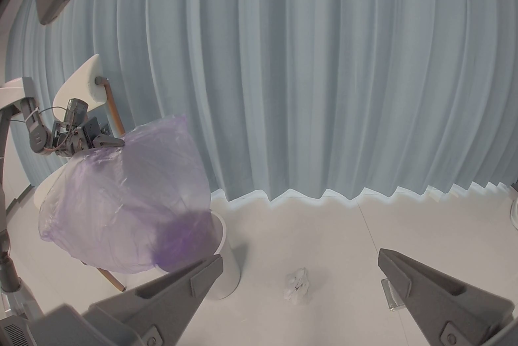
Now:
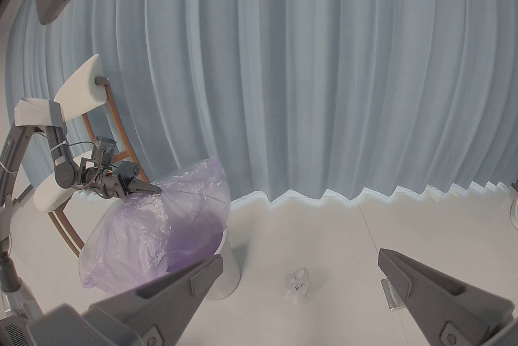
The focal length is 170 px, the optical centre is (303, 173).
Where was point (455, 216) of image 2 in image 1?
[455, 217]
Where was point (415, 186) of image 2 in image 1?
[416, 186]
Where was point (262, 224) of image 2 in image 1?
[262, 223]
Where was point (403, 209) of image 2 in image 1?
[403, 209]
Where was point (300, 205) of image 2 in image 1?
[300, 205]
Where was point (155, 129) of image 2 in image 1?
hidden
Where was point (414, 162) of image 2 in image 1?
[414, 162]
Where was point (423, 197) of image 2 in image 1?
[423, 198]
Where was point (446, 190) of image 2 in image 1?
[447, 190]
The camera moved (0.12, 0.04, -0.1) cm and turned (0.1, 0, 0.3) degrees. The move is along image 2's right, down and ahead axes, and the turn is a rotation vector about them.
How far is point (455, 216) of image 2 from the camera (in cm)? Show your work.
Match in image 1: (455, 217)
Lens distortion: too large to triangulate
Depth by eye ≈ 69.1 cm
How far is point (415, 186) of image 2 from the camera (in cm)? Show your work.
Match in image 1: (416, 186)
Lens distortion: too large to triangulate
Depth by eye ≈ 78.1 cm
